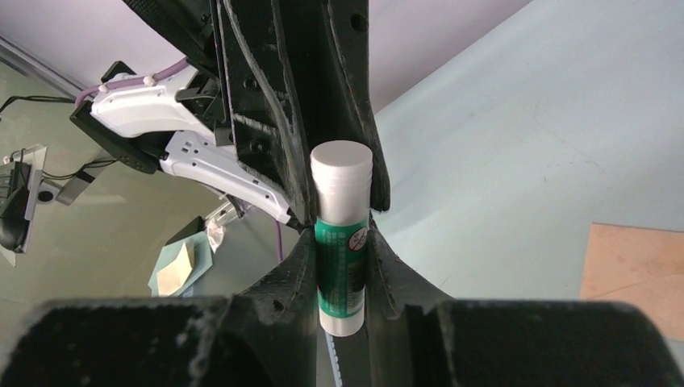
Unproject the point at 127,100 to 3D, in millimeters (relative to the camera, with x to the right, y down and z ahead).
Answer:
(-222, -97, 353)

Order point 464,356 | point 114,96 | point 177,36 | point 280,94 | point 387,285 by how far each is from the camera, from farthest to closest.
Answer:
point 114,96 > point 177,36 > point 280,94 > point 387,285 > point 464,356

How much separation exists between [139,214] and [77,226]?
0.682 ft

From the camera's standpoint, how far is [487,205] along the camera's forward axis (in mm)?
500

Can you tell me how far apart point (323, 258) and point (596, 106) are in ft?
1.754

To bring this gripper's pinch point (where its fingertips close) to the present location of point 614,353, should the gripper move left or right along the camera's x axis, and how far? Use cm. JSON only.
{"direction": "right", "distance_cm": 2.5}

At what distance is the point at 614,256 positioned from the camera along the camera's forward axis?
381 mm

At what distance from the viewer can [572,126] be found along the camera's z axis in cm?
48.5

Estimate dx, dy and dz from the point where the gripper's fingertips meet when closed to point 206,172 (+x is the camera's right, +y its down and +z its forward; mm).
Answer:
(-188, -47, 322)

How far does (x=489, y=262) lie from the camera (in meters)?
0.458

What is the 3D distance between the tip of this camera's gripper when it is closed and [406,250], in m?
0.408

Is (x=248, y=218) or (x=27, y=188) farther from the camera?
(x=248, y=218)

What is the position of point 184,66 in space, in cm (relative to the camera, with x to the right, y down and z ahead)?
(-14.4, -11.6, 31.0)

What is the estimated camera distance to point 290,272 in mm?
95

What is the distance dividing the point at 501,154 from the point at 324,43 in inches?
18.24

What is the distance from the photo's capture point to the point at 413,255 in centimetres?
52.8

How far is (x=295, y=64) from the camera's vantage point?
0.142 metres

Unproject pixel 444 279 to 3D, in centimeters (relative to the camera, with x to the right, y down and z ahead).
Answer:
(14.0, 11.7, 48.3)

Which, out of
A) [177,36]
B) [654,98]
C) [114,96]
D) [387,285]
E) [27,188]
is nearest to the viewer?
[387,285]

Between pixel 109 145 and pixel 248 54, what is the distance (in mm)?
385

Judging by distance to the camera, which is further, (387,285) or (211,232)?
(211,232)

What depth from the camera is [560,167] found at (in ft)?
1.531

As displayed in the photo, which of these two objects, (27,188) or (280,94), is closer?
(280,94)

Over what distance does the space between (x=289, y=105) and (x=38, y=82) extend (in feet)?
2.397

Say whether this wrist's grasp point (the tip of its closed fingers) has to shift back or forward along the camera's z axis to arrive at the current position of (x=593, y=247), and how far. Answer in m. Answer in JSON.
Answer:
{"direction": "forward", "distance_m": 0.247}

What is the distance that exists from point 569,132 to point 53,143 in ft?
3.086

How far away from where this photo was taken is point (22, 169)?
1.904 ft
